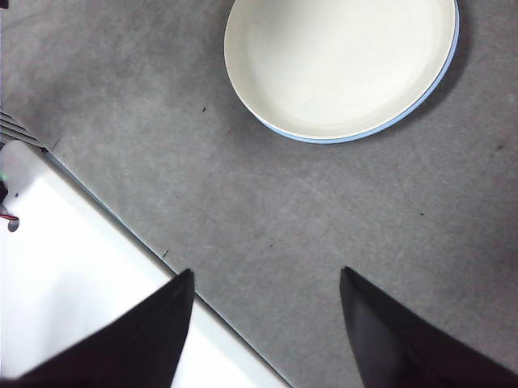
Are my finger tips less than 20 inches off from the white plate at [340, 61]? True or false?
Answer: true
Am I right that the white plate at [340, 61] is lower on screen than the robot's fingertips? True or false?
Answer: false
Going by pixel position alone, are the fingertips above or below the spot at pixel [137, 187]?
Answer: below
